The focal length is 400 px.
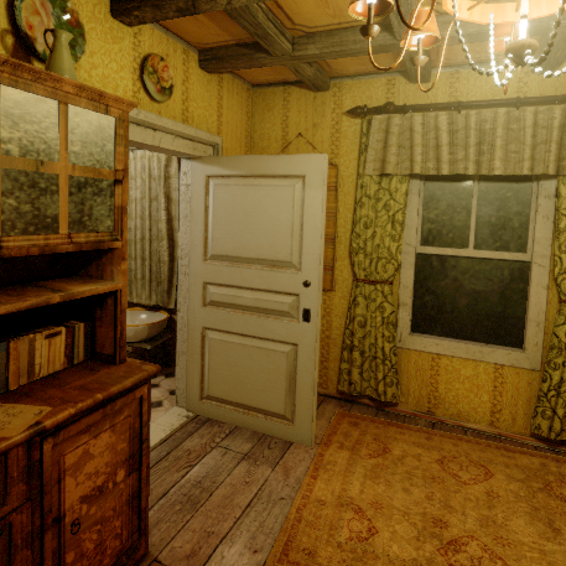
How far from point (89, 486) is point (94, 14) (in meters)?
2.33

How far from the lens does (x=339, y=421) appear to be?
341 cm

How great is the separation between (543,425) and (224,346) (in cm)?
245

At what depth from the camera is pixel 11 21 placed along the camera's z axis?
1666mm

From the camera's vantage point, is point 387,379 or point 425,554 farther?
point 387,379

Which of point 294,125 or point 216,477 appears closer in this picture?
point 216,477

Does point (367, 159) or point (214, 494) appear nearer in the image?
point (214, 494)

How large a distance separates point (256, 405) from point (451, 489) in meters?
1.40

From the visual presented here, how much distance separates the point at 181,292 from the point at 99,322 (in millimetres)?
1342

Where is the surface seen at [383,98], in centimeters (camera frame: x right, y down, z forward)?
(85, -157, 321)

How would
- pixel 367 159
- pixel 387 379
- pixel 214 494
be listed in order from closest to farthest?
pixel 214 494 → pixel 367 159 → pixel 387 379

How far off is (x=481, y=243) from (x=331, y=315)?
1.41 metres

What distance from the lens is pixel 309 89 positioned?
3448mm

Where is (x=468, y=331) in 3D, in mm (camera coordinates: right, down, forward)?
(1540, 383, 3349)

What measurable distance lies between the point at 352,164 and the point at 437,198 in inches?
30.7

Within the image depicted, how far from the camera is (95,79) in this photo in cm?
210

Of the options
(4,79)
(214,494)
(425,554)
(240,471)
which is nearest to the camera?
(4,79)

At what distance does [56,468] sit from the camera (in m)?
1.56

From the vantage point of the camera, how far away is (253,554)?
7.09ft

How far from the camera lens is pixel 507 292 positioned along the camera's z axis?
125 inches

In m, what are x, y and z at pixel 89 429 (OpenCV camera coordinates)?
(-0.78, 0.58, 1.68)

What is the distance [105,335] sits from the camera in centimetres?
198

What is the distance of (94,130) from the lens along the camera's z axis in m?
1.63
